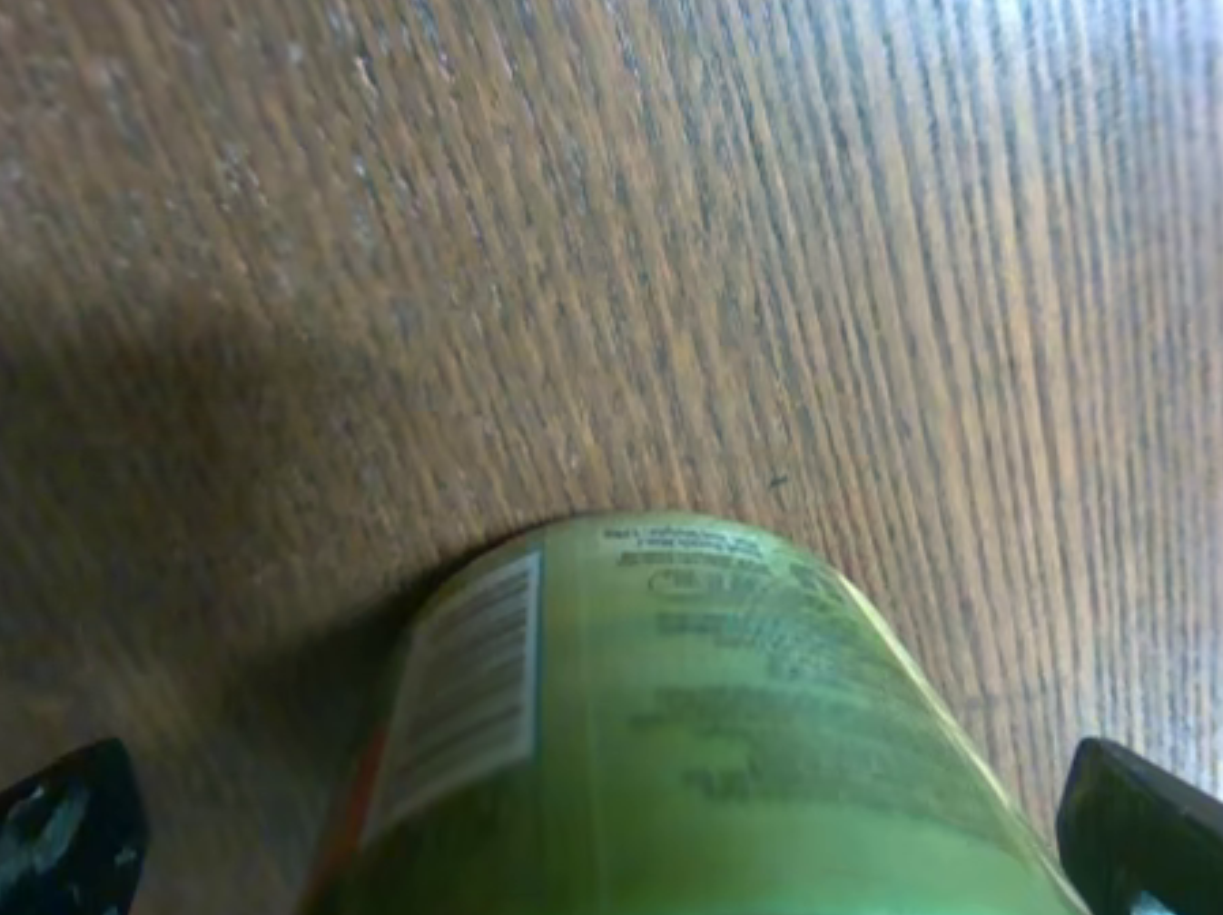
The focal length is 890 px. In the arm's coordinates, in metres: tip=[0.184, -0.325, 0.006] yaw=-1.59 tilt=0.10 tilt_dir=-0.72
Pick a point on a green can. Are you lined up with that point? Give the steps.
Green can: pixel (676, 774)
Where the gripper would land: (601, 694)
Offset right in the picture ≈ 0.002 m
Offset up in the picture ≈ 0.028 m, after correcting for the viewing angle (in raw pixels, the point is below the landing spot)
Picture right, in the arm's axes = (cos(yaw), sin(yaw)) = (cos(-1.59), sin(-1.59)) = (-0.019, -1.000)
Picture up, in the arm's axes = (-sin(yaw), cos(yaw)) = (1.000, -0.019)
Move = offset right × picture right + offset up × picture up = 0.002 × (-0.019, -1.000) + 0.028 × (1.000, -0.019) = (0.028, -0.003) m
Goal = tip + move = (0.184, -0.325) + (0.028, -0.003) = (0.212, -0.328) m
Length of the move = √(0.028² + (-0.003)²) = 0.028 m
Lined up (within 0.02 m)? 0.028 ≥ 0.02, so no
